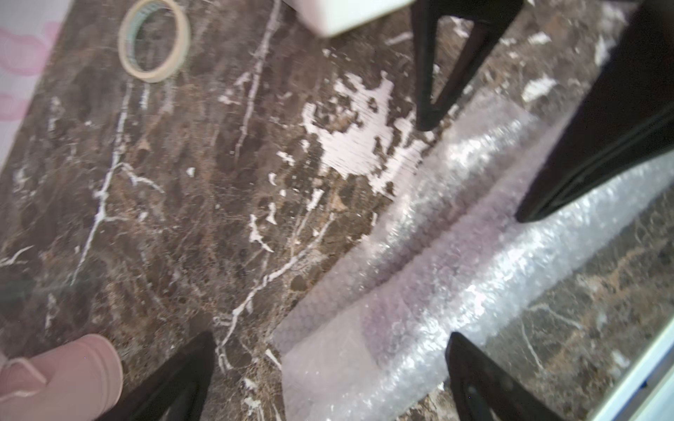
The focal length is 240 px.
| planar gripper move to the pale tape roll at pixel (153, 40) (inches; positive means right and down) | [-8.3, -5.2] |
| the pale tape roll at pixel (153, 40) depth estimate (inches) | 11.2 |
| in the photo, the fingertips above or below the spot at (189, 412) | above |
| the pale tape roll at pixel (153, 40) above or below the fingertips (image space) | above |
